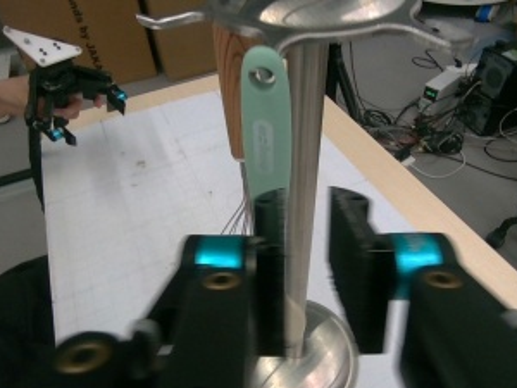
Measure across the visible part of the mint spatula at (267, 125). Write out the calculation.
Physical size ≈ 1.6 cm
Edges: (242, 125), (290, 125)
Size in pixels = 290 - 242 = 48 px
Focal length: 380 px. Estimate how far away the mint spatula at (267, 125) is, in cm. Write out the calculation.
Depth = focal length × physical size / size in pixels = 380 × 1.6 / 48 = 12.7 cm
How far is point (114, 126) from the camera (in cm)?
75.9
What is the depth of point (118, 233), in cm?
57.1
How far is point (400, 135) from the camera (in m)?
1.72
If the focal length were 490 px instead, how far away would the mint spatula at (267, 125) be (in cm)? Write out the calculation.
Depth = focal length × physical size / size in pixels = 490 × 1.6 / 48 = 16.3 cm
